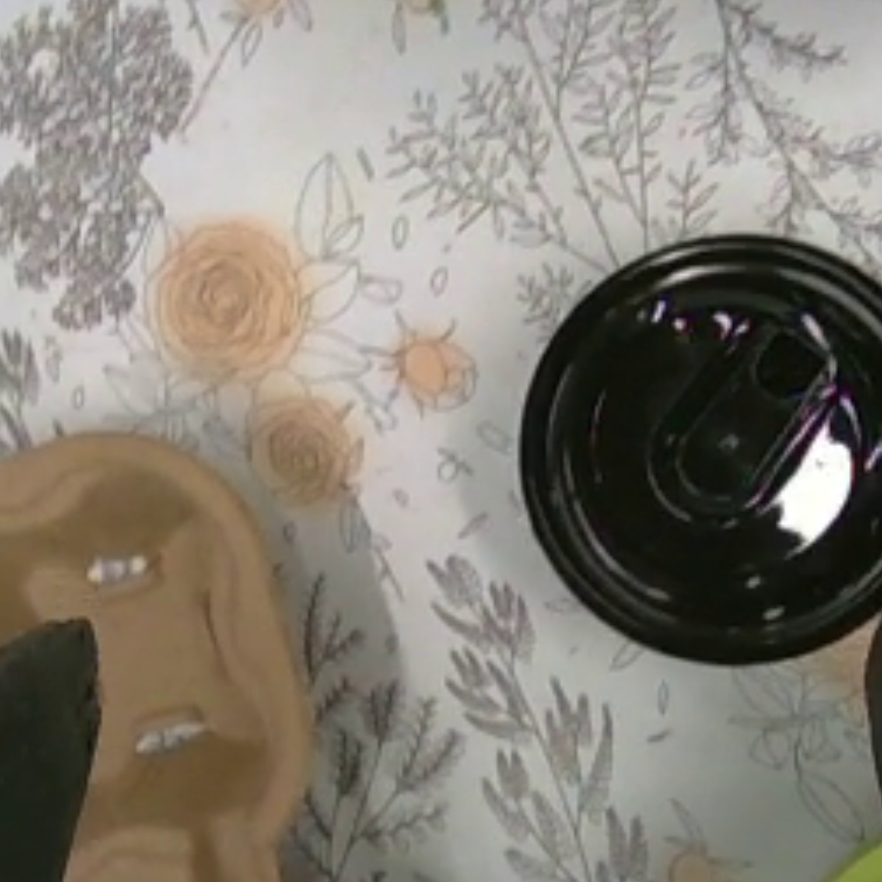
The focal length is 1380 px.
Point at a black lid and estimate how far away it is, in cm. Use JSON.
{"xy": [740, 411], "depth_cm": 29.9}
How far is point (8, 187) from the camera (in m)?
0.354
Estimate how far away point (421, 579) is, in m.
0.337
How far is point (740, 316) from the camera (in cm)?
29.6
